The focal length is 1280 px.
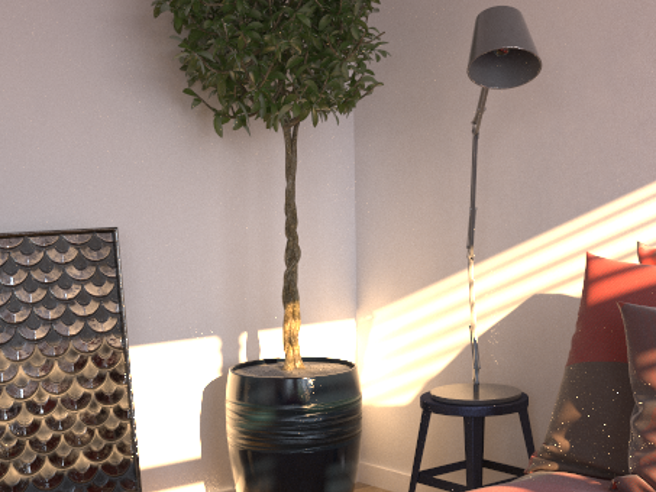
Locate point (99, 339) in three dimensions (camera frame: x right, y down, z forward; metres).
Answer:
(-0.68, 0.28, 3.91)

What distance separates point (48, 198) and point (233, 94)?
65cm

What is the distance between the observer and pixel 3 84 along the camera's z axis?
3.91m

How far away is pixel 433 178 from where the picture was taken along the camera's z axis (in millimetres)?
4409

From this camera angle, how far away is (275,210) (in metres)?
4.53

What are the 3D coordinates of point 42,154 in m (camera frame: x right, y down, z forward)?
(-0.86, -0.28, 3.99)

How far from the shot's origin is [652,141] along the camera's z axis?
3.66m

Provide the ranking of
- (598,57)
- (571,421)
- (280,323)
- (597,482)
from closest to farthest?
(597,482) → (571,421) → (598,57) → (280,323)

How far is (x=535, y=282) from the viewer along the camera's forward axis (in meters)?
4.06

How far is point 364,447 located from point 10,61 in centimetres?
190

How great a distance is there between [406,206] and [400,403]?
712 millimetres

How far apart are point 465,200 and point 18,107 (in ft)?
4.77

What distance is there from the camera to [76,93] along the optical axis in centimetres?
405

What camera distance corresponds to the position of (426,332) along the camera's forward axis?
14.7 feet

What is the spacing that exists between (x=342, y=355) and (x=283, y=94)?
1.09m

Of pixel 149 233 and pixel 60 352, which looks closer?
pixel 60 352

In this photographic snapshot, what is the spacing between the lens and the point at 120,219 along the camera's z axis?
4.17m

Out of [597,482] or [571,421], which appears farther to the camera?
[571,421]

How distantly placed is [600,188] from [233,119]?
1.31 meters

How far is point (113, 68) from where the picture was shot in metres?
4.12

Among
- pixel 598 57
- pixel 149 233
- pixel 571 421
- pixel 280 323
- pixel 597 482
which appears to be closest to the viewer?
pixel 597 482

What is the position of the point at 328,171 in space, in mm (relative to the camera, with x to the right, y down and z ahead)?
(2, -270, 4668)

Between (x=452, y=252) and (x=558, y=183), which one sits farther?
(x=452, y=252)
